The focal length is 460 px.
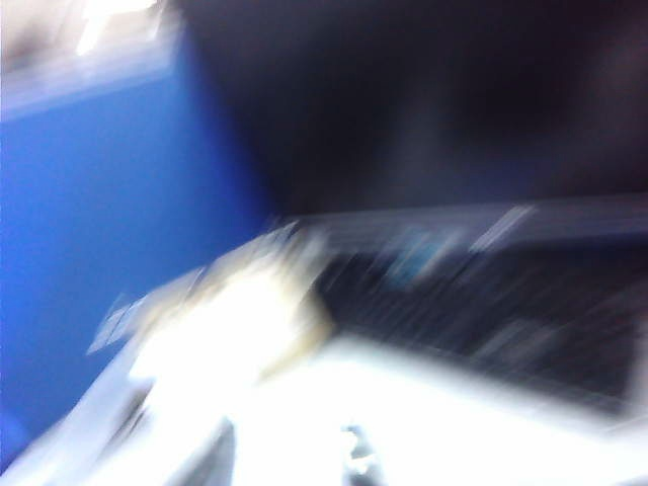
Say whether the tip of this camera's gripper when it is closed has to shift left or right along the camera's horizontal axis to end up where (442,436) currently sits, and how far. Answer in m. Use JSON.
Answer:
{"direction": "right", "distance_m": 0.110}

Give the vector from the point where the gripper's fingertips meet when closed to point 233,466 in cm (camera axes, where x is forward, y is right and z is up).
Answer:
(37.5, -8.9, -19.2)

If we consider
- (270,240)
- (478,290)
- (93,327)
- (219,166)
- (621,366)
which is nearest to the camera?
(621,366)

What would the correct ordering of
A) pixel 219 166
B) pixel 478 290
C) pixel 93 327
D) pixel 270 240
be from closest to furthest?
pixel 478 290, pixel 270 240, pixel 93 327, pixel 219 166

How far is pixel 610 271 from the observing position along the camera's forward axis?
0.44m

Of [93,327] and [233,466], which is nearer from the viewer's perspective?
[233,466]

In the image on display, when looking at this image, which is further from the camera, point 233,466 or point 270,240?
point 270,240

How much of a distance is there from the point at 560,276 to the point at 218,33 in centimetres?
44.9

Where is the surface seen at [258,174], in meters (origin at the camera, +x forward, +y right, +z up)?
(0.602, -0.093, 0.088)

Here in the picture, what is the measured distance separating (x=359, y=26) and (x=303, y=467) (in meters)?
0.42

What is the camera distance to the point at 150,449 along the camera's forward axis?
539 mm

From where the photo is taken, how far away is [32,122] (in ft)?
2.02

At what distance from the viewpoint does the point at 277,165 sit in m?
0.58

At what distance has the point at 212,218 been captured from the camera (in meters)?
0.80

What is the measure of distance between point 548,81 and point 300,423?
0.40 meters

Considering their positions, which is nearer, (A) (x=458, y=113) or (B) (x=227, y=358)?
(A) (x=458, y=113)

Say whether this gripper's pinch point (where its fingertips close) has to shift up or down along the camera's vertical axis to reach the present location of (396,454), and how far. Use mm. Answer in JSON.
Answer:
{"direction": "down", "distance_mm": 154}

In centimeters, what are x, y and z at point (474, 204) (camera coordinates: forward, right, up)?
(45.4, 14.2, 3.7)

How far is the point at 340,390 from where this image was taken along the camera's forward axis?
1.678 ft

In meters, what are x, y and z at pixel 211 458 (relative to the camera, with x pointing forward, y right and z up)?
(0.492, -0.126, -0.230)

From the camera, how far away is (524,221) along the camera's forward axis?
0.43 meters

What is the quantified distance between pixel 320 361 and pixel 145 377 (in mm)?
250

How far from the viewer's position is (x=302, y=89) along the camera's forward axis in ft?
1.63

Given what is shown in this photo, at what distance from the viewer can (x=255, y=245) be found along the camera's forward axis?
574mm

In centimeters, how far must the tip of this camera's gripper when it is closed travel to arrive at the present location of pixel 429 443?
36.1

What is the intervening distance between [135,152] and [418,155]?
46.3 cm

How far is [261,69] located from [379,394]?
37.4cm
